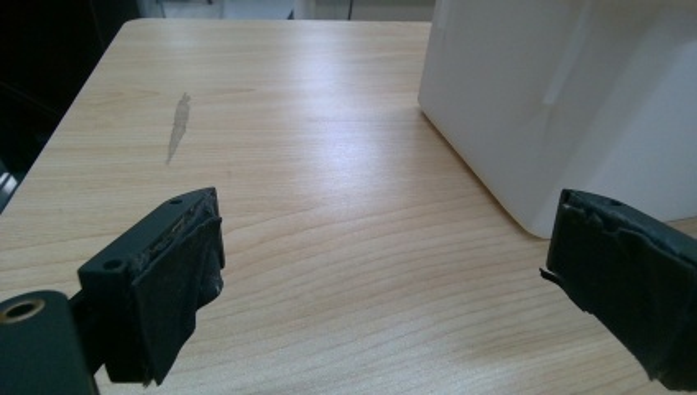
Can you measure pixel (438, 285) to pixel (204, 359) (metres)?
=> 0.099 metres
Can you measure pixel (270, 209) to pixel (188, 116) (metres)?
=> 0.114 metres
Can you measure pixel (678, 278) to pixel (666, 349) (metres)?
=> 0.014 metres
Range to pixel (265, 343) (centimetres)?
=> 13.4 centimetres
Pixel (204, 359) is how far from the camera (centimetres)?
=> 12.7 centimetres
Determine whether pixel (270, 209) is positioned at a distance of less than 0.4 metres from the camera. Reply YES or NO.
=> YES
